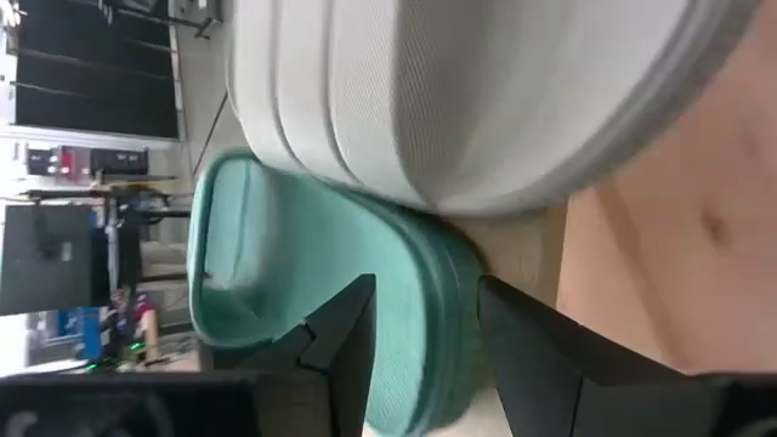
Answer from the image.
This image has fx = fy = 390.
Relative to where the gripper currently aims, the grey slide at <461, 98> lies 0.2 inches to the right and 2.0 inches up.
